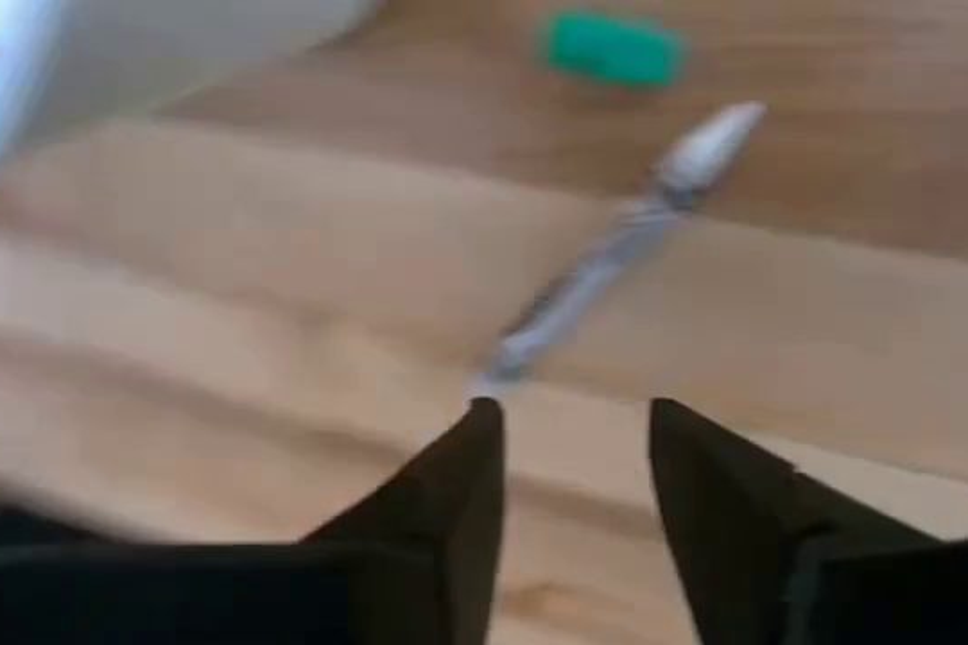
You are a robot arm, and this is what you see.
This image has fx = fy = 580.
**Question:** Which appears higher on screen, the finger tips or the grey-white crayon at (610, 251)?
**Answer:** The grey-white crayon at (610, 251).

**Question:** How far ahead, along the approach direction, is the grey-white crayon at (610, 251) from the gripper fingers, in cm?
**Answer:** 3.6 centimeters.

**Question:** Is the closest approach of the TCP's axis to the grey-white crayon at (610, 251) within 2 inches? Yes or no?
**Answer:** Yes.

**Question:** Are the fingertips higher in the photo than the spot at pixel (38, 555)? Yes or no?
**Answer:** Yes.

